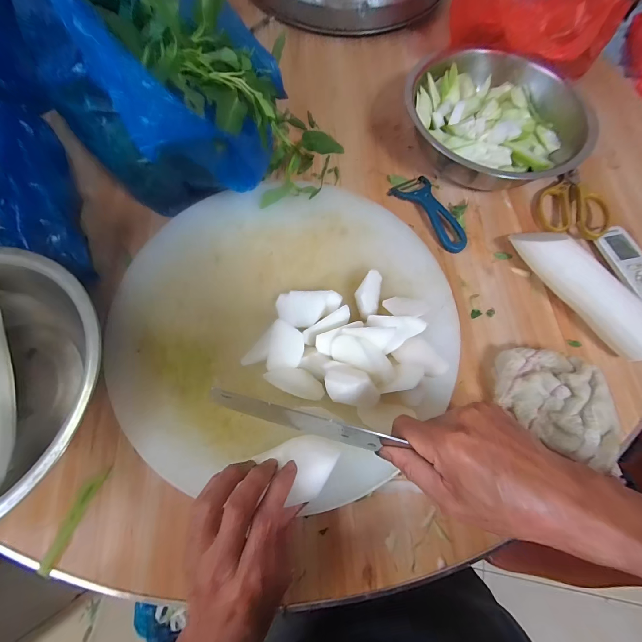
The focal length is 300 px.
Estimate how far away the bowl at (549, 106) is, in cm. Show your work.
Edges: (411, 119), (598, 120)
Real size ≈ 29.5 cm
Apparent size = √((598 − 411)² + (120 − 119)²) = 187 px
Distance from the camera = focal length × real size / apparent size = 300 × 29.5 / 187 = 47.3 cm
